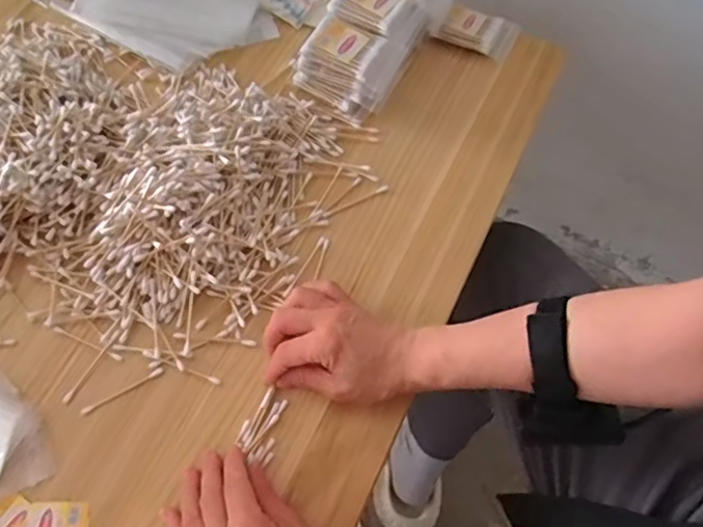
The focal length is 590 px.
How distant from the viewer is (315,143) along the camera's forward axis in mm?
564

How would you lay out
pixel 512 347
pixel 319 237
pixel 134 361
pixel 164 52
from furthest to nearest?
pixel 164 52 → pixel 319 237 → pixel 134 361 → pixel 512 347

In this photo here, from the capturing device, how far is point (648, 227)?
848 mm

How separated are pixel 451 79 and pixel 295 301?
297mm

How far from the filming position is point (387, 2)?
0.564 meters

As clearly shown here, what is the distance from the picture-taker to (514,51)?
58.7 cm

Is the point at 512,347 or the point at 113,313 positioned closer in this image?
the point at 512,347

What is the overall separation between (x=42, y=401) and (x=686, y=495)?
47.4cm

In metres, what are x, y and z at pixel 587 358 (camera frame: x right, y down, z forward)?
(0.146, 0.059, 0.380)

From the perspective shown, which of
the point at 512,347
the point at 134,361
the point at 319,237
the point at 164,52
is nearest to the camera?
the point at 512,347

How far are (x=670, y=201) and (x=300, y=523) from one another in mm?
638

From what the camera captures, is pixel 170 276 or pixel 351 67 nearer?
pixel 170 276

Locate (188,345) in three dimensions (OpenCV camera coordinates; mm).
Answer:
(-134, 67, 471)

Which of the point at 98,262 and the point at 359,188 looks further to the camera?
the point at 359,188

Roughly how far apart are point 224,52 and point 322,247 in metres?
0.242

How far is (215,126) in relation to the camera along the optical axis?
0.544 meters

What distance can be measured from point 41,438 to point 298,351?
0.209 meters

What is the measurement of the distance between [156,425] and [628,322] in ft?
1.116

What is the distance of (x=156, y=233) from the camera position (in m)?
0.478

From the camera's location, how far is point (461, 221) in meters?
0.537

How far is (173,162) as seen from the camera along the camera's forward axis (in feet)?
1.676

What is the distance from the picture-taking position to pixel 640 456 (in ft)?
1.472

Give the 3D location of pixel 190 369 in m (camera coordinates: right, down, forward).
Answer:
(-0.130, 0.086, 0.464)
